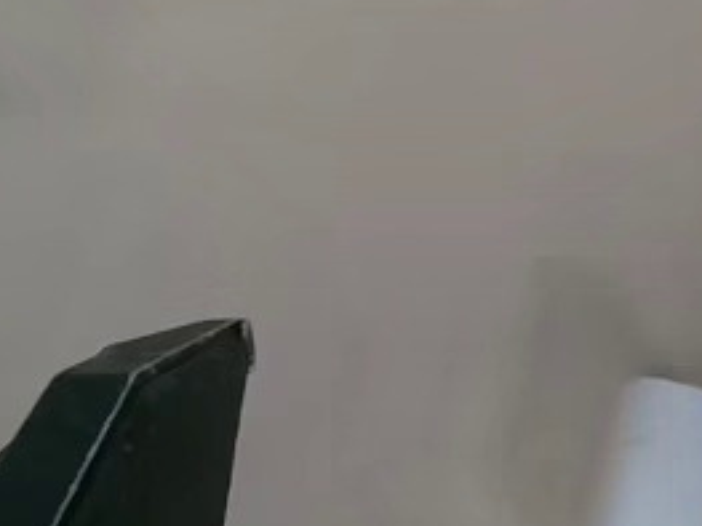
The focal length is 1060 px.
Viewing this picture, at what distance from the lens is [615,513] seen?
0.688ft

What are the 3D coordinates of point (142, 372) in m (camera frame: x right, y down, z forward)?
(-0.015, 0.008, 0.081)

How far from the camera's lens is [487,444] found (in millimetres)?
248

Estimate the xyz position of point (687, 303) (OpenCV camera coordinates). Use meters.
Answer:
(0.084, 0.010, 0.256)

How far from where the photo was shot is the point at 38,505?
0.223ft

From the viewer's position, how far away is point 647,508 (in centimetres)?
20.7

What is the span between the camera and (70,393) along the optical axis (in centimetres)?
7.8

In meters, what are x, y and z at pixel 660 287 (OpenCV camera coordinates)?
(0.078, 0.006, 0.258)

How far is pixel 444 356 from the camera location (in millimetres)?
255

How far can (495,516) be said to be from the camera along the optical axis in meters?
0.243

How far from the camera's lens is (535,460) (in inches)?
9.70

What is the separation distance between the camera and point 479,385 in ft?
0.830
